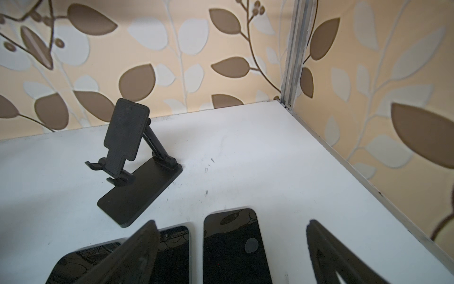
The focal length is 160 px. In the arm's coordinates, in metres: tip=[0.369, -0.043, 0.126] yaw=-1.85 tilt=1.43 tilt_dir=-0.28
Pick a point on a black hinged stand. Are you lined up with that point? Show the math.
Black hinged stand: pixel (128, 137)
Going straight down, the gripper lands: below the picture
Offset right in the picture ≈ -0.134 m
Offset up in the picture ≈ 0.122 m
Picture right, in the arm's axes = (cos(yaw), sin(yaw)) = (cos(-1.85), sin(-1.85)) = (-0.276, -0.961)
Picture up, in the arm's axes = (-sin(yaw), cos(yaw)) = (0.961, -0.276)
Move = offset right * picture right + offset up * picture up = -0.134 * (-0.276, -0.961) + 0.122 * (0.961, -0.276) = (0.154, 0.095) m
Target = tip + move = (0.369, -0.043) + (0.154, 0.095) = (0.523, 0.052) m
Distance to move = sqrt(0.154^2 + 0.095^2) = 0.181 m
Lined up (within 0.02 m)? 0.181 >= 0.02, so no
